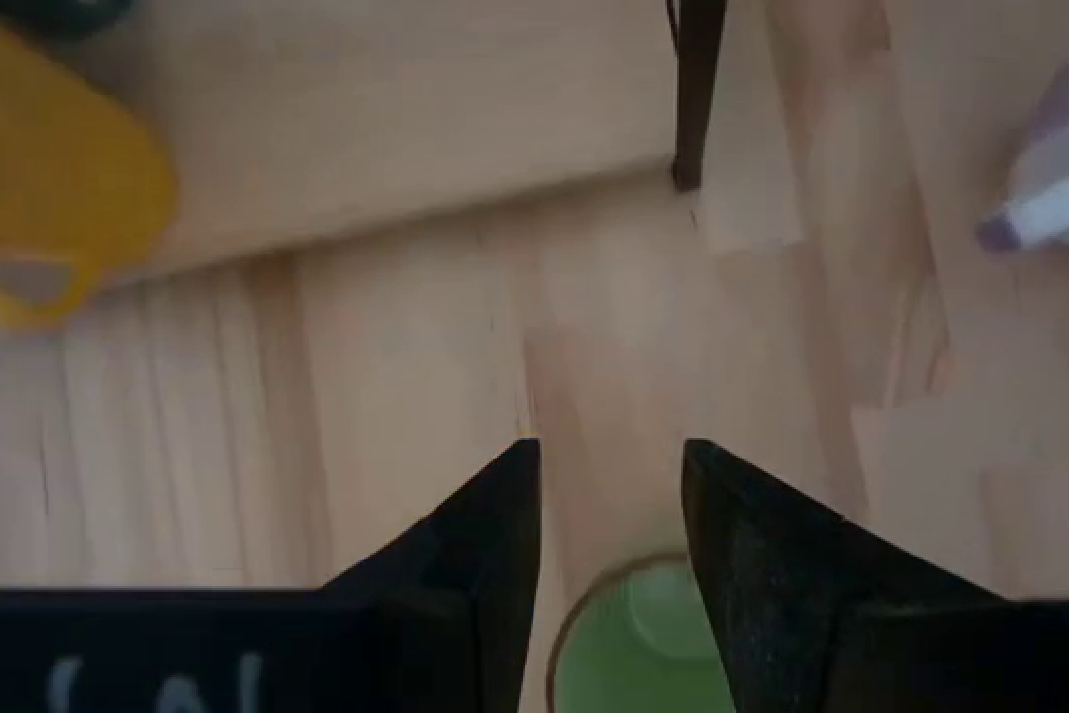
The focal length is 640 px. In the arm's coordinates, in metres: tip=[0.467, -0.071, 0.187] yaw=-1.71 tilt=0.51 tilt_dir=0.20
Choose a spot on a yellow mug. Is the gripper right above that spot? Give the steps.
Yellow mug: pixel (52, 191)
Where the gripper would land: (665, 456)
Offset right in the image ≈ -0.211 m
Offset up in the image ≈ 0.097 m
Image right, in the arm's axes = (cos(yaw), sin(yaw)) = (cos(-1.71), sin(-1.71)) = (-0.139, -0.990)
Image up, in the arm's axes = (-sin(yaw), cos(yaw)) = (0.990, -0.139)
Move = offset right × image right + offset up × image up = -0.211 × (-0.139, -0.990) + 0.097 × (0.990, -0.139) = (0.125, 0.195) m
Target = tip + move = (0.467, -0.071) + (0.125, 0.195) = (0.592, 0.124) m
Distance to move = √(0.125² + 0.195²) = 0.232 m
Lined up (within 0.02 m)? 0.232 ≥ 0.02, so no
